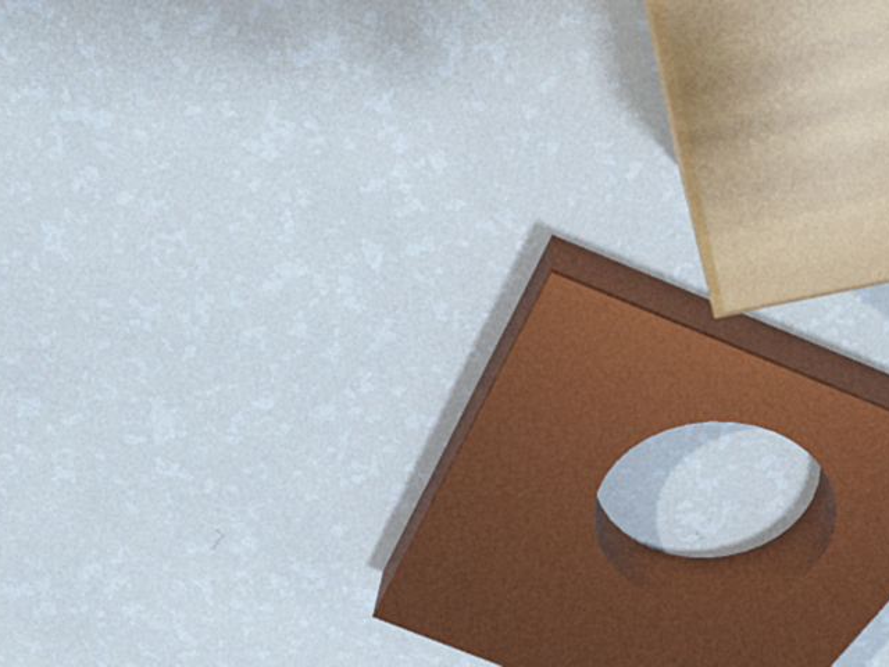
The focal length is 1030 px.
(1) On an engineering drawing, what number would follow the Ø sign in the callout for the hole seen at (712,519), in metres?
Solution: 0.044 m.
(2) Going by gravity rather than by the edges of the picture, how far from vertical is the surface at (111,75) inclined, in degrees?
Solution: 90°.
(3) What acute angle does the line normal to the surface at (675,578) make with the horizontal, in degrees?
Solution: 0°.
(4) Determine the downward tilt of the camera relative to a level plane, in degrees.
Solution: 60°.
